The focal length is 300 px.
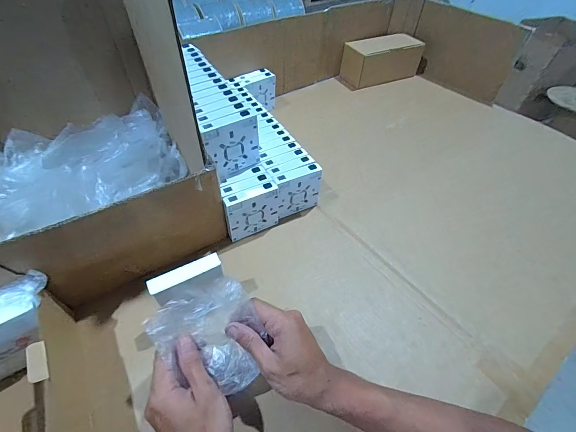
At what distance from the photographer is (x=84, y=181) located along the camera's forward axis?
16.97 inches

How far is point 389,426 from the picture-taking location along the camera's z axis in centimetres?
29.1

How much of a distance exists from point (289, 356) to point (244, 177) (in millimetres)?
277

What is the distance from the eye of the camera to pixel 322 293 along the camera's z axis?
0.447 m

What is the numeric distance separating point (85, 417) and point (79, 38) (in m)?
0.523

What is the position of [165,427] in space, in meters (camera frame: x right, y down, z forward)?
(-0.111, 0.192, 0.274)

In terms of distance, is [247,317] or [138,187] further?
[138,187]

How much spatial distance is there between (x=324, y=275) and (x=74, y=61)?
0.523 m

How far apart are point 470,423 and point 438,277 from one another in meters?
0.218

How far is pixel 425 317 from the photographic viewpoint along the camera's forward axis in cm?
42.6

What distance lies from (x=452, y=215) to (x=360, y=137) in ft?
0.881

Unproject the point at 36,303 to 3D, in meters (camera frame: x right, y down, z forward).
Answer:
(-0.271, 0.094, 0.325)

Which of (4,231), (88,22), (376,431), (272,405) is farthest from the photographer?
(88,22)

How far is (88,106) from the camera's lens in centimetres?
52.2

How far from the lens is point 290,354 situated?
12.02 inches

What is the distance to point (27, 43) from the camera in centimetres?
44.2

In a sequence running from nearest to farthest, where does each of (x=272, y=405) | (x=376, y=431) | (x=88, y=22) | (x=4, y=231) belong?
(x=376, y=431) < (x=272, y=405) < (x=4, y=231) < (x=88, y=22)

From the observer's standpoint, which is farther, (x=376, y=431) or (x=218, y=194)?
(x=218, y=194)

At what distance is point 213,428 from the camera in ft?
0.911

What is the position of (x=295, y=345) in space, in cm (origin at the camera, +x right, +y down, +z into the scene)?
(0.8, 13.2, 30.8)

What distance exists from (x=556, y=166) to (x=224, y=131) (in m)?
0.689

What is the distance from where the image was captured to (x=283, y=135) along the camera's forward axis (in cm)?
55.6

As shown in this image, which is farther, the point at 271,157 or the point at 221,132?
the point at 271,157
